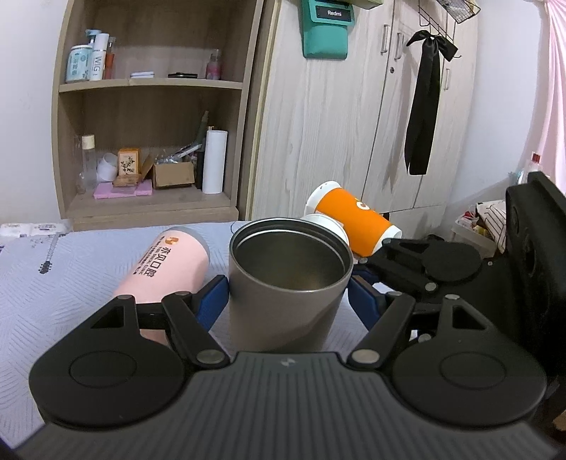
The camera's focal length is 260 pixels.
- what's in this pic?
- A black gripper with blue-lined fingers is around a shiny metallic cup on a light table, with pink and orange cups lying nearby and shelves and cabinets behind.
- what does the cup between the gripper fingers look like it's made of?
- It looks like shiny metal, or something with a metallic finish.
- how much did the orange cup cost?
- can't tell from the photo
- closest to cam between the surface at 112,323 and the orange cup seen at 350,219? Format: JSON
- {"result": "surface at 112,323"}
